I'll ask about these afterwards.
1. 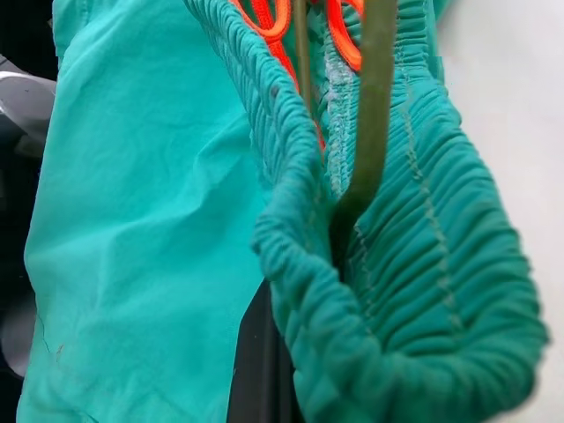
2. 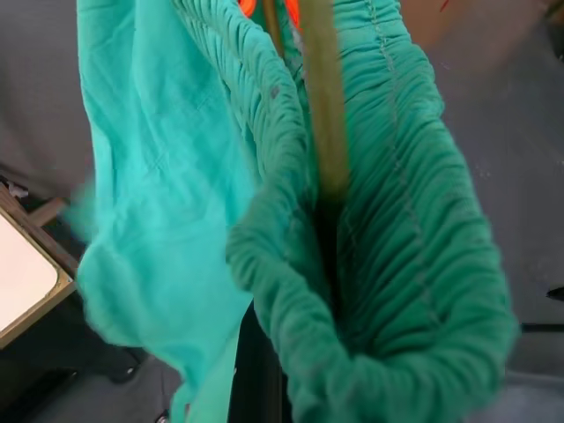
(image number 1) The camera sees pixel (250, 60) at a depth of 8.1 cm.
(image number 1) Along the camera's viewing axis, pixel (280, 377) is 6.1 cm out.
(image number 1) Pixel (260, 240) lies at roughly 6.1 cm from the camera.
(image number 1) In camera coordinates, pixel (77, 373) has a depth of 12.7 cm.
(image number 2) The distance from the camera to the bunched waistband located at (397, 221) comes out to 7.0 cm.
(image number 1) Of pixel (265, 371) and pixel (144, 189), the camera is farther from pixel (144, 189).
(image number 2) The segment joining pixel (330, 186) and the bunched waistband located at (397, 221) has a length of 1.5 cm.
